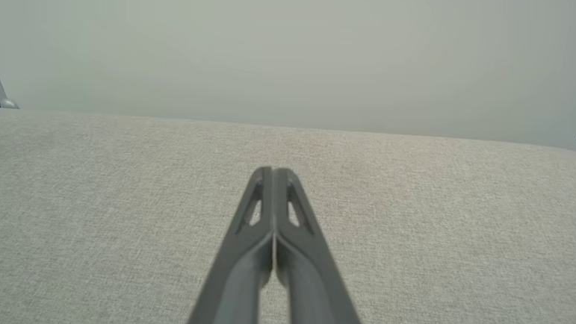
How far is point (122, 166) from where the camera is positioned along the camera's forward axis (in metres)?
0.362

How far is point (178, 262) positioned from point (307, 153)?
0.189 m

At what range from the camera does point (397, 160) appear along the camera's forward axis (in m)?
0.402

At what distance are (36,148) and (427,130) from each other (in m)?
0.604

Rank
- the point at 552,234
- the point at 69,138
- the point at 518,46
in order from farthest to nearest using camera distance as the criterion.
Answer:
the point at 518,46 → the point at 69,138 → the point at 552,234

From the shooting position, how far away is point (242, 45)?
24.63 inches

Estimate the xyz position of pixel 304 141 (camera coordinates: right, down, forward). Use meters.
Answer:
(0.019, -0.024, 0.431)

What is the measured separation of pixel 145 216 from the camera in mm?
303

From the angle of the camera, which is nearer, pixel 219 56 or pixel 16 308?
pixel 16 308

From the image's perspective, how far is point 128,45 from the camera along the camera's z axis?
654 mm

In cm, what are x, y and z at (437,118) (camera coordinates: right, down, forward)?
(26.1, -7.7, 65.7)

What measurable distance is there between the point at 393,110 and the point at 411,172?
11.89 inches

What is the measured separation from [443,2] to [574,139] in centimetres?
34.2

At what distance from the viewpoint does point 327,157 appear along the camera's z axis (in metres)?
0.399

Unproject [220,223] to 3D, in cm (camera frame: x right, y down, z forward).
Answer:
(-5.6, 5.1, 30.0)

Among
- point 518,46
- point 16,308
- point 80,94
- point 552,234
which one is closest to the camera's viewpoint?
point 16,308

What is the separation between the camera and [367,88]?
0.642 m

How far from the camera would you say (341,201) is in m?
0.334

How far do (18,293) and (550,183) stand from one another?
0.479 m

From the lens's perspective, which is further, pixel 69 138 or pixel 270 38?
pixel 270 38

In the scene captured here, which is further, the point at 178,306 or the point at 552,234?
the point at 552,234

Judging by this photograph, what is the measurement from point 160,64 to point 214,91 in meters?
0.113

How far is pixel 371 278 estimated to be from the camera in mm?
267
